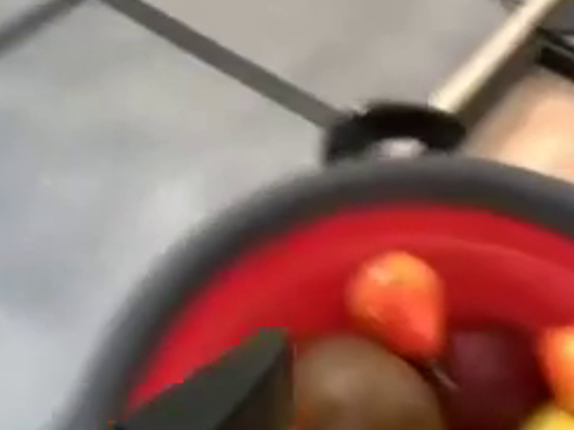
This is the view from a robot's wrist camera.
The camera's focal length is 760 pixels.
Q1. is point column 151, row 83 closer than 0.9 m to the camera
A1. No

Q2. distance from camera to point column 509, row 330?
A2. 0.246 m

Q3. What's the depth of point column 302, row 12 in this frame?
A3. 2.089 m

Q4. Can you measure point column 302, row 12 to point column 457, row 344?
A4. 1.937 m

